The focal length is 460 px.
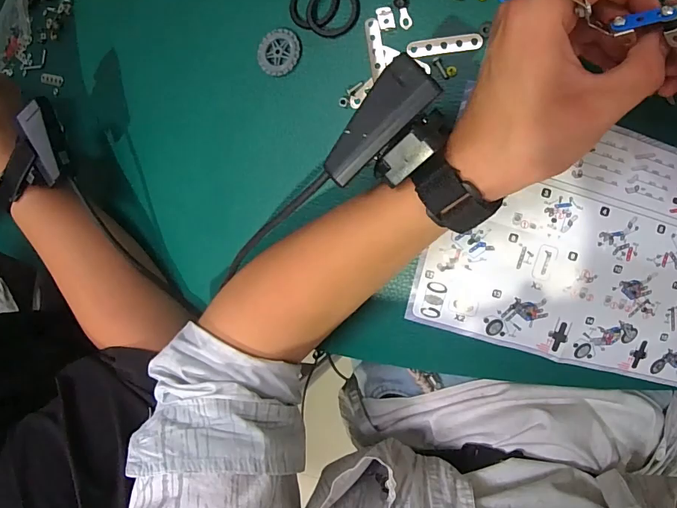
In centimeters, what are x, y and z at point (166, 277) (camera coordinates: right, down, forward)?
(-15.7, 2.3, 39.2)

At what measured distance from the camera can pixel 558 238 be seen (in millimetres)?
273

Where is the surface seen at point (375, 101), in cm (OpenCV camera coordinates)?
(1.6, -7.3, 21.4)

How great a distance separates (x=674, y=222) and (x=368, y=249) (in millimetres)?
205

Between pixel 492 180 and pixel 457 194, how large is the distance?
18mm

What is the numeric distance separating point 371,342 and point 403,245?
0.128 meters

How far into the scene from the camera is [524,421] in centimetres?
38.4

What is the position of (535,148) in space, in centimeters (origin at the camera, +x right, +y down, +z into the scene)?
(8.8, -4.8, 19.0)

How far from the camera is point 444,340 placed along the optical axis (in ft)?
1.085

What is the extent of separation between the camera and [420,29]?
0.274 meters

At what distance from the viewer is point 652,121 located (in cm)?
23.3

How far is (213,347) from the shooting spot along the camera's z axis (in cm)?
28.8

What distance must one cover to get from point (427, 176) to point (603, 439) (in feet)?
1.106

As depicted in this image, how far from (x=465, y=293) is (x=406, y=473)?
6.17 inches

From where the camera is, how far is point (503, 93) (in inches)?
7.42

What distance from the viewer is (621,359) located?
0.922ft

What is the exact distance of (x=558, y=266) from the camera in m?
0.278
